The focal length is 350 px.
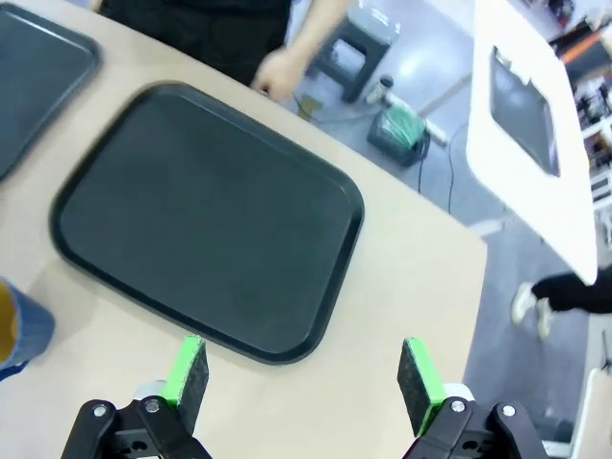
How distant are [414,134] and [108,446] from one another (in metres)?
1.77

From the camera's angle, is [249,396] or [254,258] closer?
[249,396]

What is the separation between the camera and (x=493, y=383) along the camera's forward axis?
1.53 metres

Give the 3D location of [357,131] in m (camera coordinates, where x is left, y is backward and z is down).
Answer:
(-0.256, -1.676, -0.491)

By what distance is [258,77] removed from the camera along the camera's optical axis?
51.5 centimetres

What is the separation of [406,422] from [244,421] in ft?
0.72

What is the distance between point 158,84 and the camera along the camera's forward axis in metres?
0.40

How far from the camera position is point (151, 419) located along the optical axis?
0.258ft

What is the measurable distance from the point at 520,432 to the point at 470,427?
0.050ft

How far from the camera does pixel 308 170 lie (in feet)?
1.49

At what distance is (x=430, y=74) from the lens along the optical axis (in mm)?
2048

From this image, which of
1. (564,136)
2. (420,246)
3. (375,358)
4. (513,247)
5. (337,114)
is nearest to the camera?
(375,358)

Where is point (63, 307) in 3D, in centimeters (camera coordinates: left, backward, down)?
(25.8, -29.8, 8.1)

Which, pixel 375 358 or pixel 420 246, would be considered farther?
pixel 420 246

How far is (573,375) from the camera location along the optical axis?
1.86 metres

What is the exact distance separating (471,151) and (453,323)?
349 mm

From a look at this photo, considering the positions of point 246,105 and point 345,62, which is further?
point 345,62

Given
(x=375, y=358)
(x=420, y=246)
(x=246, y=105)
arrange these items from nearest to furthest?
1. (x=375, y=358)
2. (x=246, y=105)
3. (x=420, y=246)

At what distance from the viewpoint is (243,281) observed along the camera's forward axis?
380 millimetres

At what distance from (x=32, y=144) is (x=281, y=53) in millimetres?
382

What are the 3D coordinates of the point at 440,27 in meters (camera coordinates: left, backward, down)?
(-1.092, -2.358, -1.664)

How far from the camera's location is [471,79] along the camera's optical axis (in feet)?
4.76

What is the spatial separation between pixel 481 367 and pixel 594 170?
297.0cm
